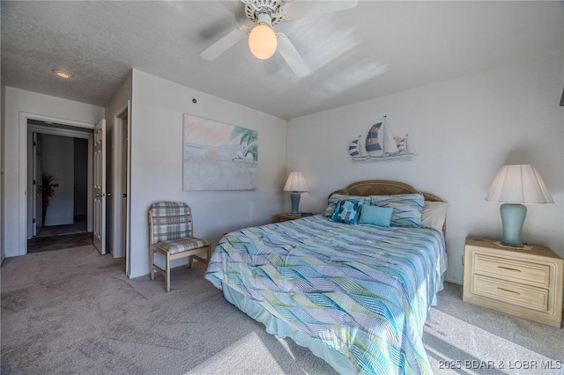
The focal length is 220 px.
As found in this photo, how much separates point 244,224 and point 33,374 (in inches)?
113

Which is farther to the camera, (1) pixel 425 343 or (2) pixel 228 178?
(2) pixel 228 178

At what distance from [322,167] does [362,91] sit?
145cm

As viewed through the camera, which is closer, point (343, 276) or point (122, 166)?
point (343, 276)

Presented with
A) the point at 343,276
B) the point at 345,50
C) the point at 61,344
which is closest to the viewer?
the point at 343,276

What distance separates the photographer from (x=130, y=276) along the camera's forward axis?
2742mm

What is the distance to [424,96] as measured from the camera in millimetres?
3061

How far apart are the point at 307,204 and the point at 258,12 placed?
330 cm

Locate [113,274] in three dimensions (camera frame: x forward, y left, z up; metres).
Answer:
(2.86, 2.15, -1.11)

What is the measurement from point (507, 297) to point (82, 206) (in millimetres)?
10343

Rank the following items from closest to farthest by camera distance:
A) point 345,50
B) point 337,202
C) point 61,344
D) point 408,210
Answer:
1. point 61,344
2. point 345,50
3. point 408,210
4. point 337,202

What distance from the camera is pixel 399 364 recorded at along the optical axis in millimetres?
1060

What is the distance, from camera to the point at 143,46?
7.34 ft

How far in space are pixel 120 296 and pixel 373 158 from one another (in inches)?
146

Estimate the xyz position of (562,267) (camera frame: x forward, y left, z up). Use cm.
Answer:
(189, -237, -67)

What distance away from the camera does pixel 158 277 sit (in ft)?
9.27

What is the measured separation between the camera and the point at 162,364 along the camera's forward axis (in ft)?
4.82

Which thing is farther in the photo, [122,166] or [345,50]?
[122,166]

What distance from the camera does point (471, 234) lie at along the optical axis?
8.90ft

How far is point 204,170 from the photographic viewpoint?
345 cm

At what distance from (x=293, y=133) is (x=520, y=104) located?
3.27 metres

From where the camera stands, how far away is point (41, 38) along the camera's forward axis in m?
2.13

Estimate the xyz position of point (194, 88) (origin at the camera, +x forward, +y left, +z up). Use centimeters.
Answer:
(326, 127, 144)
